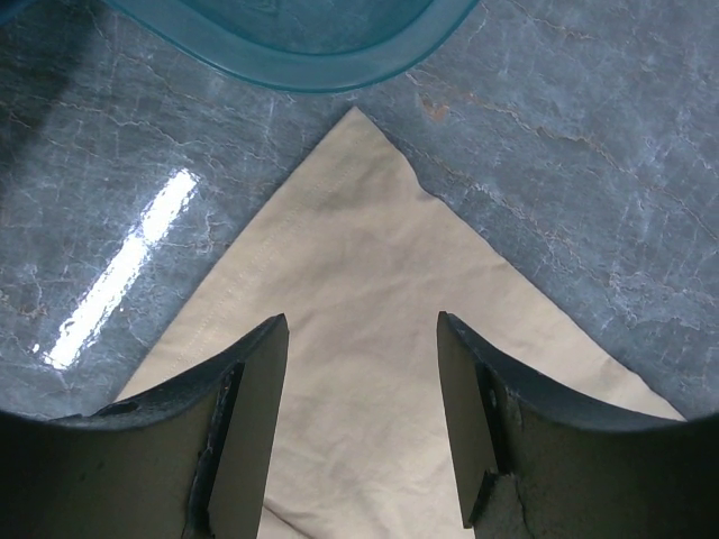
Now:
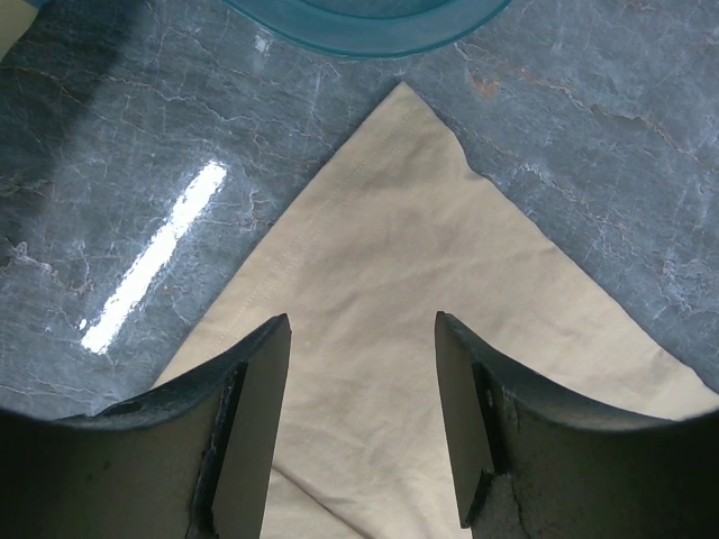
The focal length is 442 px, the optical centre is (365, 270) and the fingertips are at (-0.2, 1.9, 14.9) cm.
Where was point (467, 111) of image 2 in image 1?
[418, 134]
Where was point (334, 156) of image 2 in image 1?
[289, 178]
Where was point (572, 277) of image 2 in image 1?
[523, 291]
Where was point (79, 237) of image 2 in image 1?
[30, 261]
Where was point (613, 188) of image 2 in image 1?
[560, 205]
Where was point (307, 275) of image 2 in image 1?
[264, 295]
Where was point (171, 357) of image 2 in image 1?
[128, 379]
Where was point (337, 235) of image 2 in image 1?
[293, 255]
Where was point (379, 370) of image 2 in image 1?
[337, 385]
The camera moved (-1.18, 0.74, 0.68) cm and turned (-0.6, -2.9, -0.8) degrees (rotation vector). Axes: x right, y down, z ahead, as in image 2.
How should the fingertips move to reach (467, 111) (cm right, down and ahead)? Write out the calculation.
Same point in image 1: (418, 134)
Lens distortion: small
Without the rotation = (418, 134) rotated by (0.6, 2.9, 0.8) degrees = (443, 129)
Disparity in x = 443 - 467 = -24 px
Pixels from centre = 443 - 365 = 78 px
Depth = (focal length * move right - pixels from centre * move ahead) / disparity = (442 * (-1.18) - 78 * 0.68) / (-24) = (-521.56 - 53.04) / (-24) = -574.6 / (-24) = 23.9 cm
Right of the camera = (x - centre x) * depth / focal length = (467 - 365) * 23.9 / 442 = 5.5 cm
Down from the camera = (y - centre y) * depth / focal length = (111 - 270) * 23.9 / 442 = -8.6 cm
Offset = (right, down, depth) - fingertips = (5.5, -8.6, 23.9) - (-0.2, 1.9, 14.9) = (5.7, -10.5, 9.0) cm
Is that point where the fingertips would close? no
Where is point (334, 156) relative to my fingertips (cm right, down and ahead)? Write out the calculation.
Same point in image 1: (289, 178)
Lens distortion: small
Without the rotation = (289, 178) rotated by (0.6, 2.9, 0.8) degrees = (313, 173)
Disparity in x = 313 - 334 = -21 px
Pixels from centre = 313 - 365 = -52 px
Depth = (focal length * move right - pixels from centre * move ahead) / disparity = (442 * (-1.18) - (-52) * 0.68) / (-21) = (-521.56 - (-35.36)) / (-21) = -486.2 / (-21) = 23.2 cm
Right of the camera = (x - centre x) * depth / focal length = (334 - 365) * 23.2 / 442 = -1.6 cm
Down from the camera = (y - centre y) * depth / focal length = (156 - 270) * 23.2 / 442 = -6.0 cm
Offset = (right, down, depth) - fingertips = (-1.6, -6.0, 23.2) - (-0.2, 1.9, 14.9) = (-1.4, -7.9, 8.3) cm
Is that point where the fingertips would close? no
